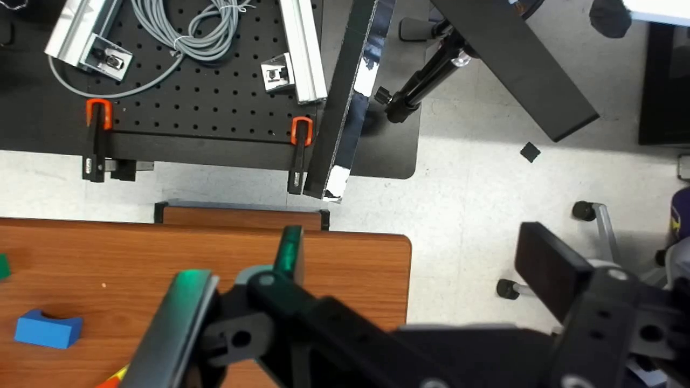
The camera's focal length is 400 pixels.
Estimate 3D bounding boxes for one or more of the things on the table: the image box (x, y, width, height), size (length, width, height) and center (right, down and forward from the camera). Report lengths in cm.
1. blue toy block: [15, 309, 68, 40], [6.6, 3.2, 3.2], [-36.7, 16.8, 49.4] cm

